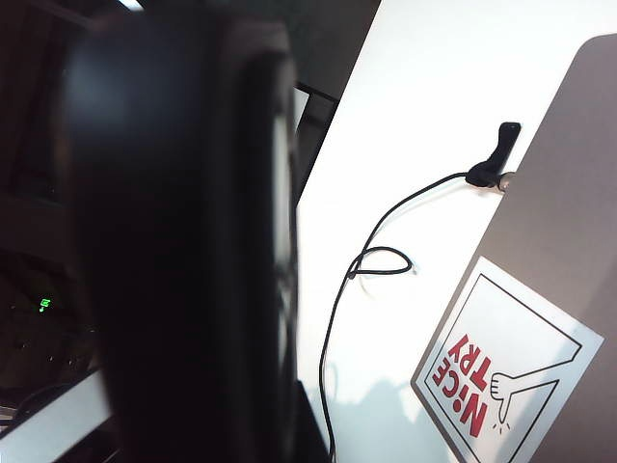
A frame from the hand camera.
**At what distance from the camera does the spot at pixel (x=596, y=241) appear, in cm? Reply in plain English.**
The depth of the spot at pixel (x=596, y=241) is 19.3cm.

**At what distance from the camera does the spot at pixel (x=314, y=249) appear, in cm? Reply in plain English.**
The depth of the spot at pixel (x=314, y=249) is 62.3cm.

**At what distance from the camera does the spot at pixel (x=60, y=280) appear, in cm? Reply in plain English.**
The depth of the spot at pixel (x=60, y=280) is 408.9cm.

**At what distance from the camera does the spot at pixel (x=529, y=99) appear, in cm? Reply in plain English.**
The depth of the spot at pixel (x=529, y=99) is 29.7cm.

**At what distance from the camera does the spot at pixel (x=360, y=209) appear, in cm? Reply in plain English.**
The depth of the spot at pixel (x=360, y=209) is 51.4cm.

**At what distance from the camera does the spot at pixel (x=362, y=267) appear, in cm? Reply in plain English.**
The depth of the spot at pixel (x=362, y=267) is 45.6cm.

